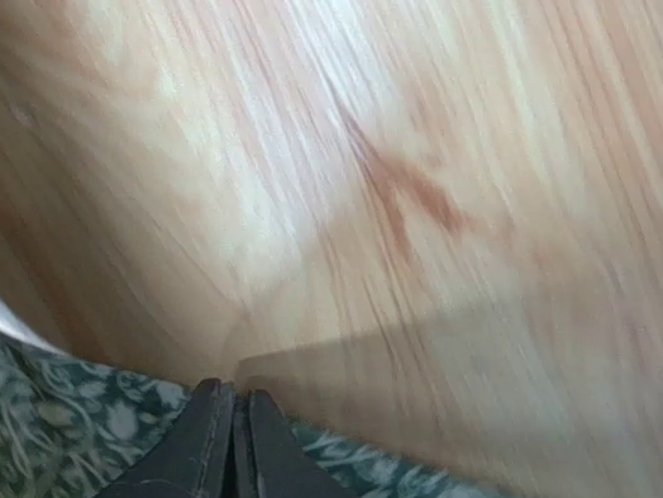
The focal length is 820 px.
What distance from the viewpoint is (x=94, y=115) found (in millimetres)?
136

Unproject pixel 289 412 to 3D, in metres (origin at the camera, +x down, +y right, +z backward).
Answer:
(0.031, -0.008, -0.152)

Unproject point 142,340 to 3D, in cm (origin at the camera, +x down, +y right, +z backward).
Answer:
(1.8, -3.7, -15.6)

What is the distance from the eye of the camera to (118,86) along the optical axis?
0.432ft

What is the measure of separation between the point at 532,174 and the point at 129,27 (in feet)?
0.21

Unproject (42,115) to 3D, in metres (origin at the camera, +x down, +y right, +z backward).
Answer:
(-0.023, -0.050, -0.139)

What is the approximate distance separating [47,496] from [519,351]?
0.10 meters

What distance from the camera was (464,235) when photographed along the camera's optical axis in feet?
0.41

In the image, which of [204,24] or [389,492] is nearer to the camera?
[204,24]

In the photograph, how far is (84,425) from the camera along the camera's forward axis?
6.24 inches

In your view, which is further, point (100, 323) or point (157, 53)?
point (100, 323)

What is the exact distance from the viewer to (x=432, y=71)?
4.53 inches

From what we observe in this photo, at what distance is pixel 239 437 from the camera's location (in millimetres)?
125

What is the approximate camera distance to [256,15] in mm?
119

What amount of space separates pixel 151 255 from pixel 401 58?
58 millimetres

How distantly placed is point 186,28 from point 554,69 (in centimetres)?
5.3

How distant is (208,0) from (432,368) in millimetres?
68

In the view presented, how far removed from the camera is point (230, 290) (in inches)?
5.64

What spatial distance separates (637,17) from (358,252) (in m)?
0.05

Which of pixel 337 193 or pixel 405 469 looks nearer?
pixel 337 193

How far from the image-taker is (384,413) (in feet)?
0.48
